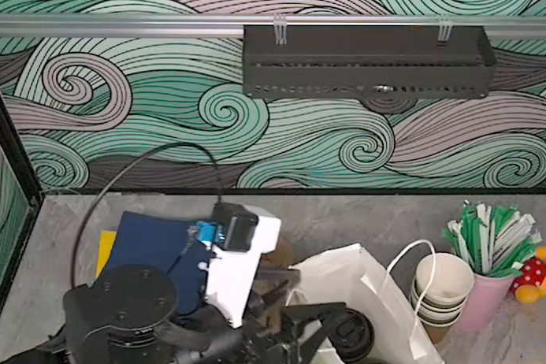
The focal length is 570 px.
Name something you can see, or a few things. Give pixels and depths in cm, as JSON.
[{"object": "wrapped straws bundle", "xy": [495, 242], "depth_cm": 94.6}, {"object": "stack of green paper cups", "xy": [441, 300], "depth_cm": 87.2}]
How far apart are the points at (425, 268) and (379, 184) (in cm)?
38.9
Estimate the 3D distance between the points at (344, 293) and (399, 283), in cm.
15.8
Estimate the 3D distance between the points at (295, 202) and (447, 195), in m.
0.334
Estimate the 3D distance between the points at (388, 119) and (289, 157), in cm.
21.6
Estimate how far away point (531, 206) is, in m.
1.221
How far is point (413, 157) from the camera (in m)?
1.211
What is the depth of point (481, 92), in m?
0.929
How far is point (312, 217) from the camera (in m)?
1.195
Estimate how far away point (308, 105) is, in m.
1.106
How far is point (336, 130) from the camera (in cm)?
116.1
